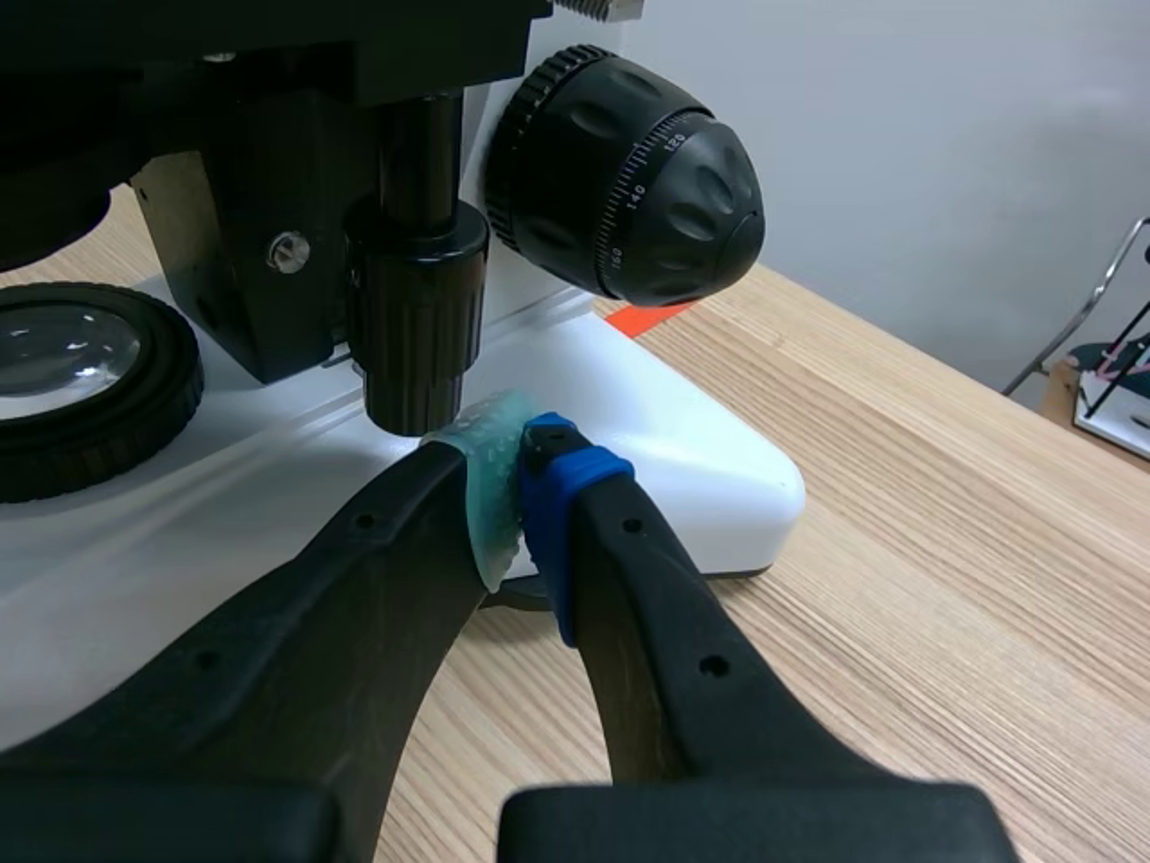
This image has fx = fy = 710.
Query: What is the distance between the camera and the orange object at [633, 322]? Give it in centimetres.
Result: 36 centimetres.
